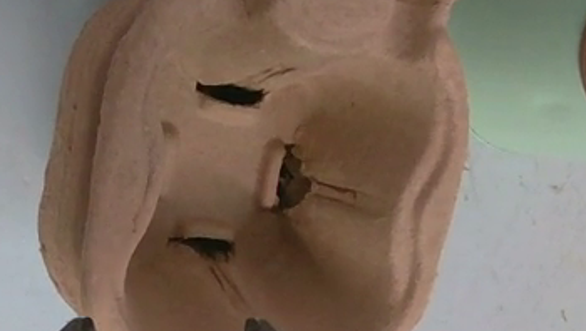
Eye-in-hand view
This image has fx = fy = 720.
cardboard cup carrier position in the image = 300,132
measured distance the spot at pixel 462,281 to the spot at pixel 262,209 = 13 cm.
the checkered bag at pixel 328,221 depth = No checkered bag in view.
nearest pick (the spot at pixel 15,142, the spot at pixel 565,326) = The spot at pixel 15,142.
